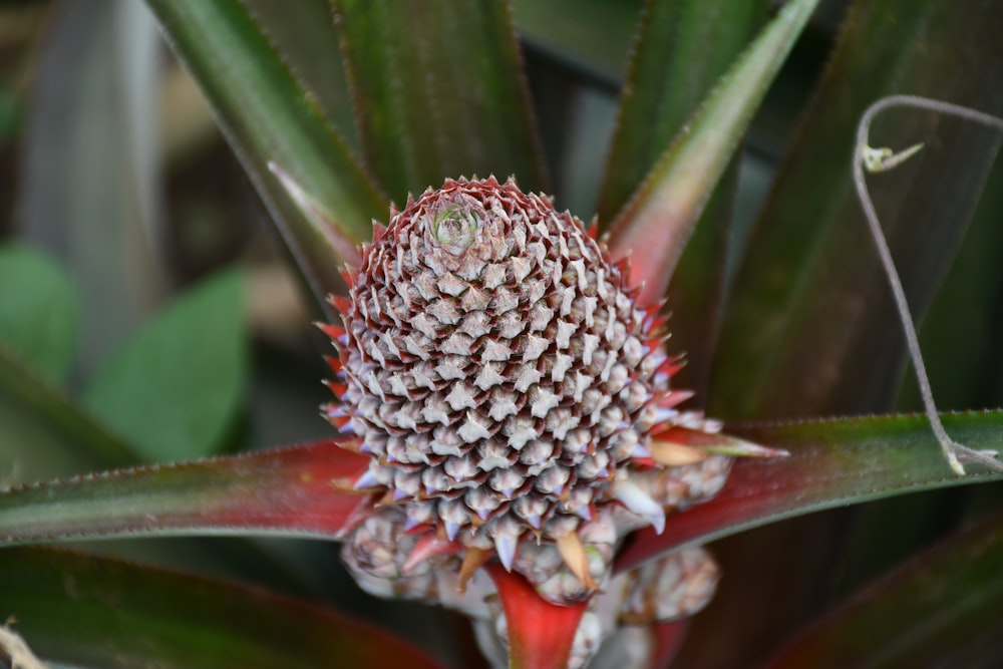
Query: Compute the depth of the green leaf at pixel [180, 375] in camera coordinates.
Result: 569mm
